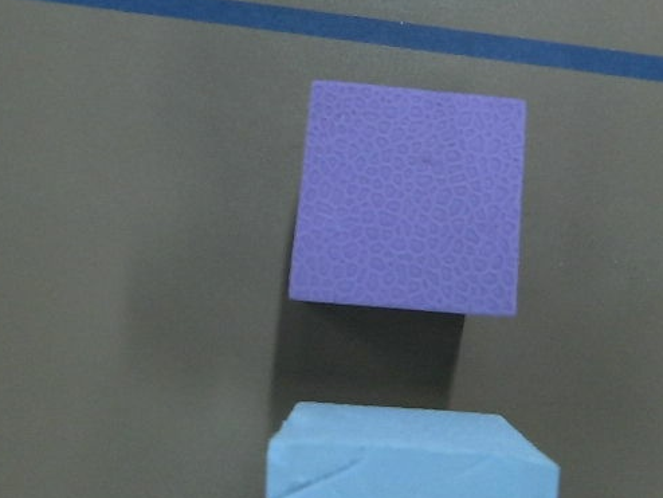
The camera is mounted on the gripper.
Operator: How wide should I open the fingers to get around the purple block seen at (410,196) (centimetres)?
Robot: 6.1 cm, roughly.
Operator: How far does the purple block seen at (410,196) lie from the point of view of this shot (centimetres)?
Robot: About 16.8 cm from the camera.
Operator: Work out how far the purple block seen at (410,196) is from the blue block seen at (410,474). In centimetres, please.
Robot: Close to 7.1 cm.
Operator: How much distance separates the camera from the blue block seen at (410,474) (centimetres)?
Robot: 13.1 cm or so.
